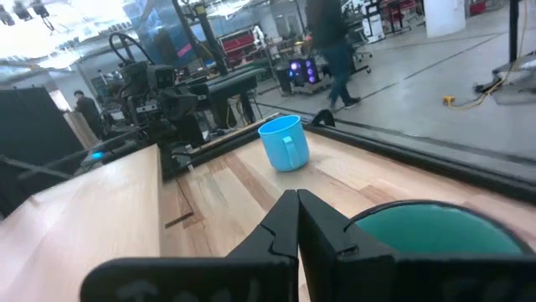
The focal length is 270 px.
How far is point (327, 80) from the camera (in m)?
4.69
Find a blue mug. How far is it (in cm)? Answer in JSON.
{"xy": [281, 133], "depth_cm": 48.8}
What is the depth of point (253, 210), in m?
0.45
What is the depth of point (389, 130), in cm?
251.6
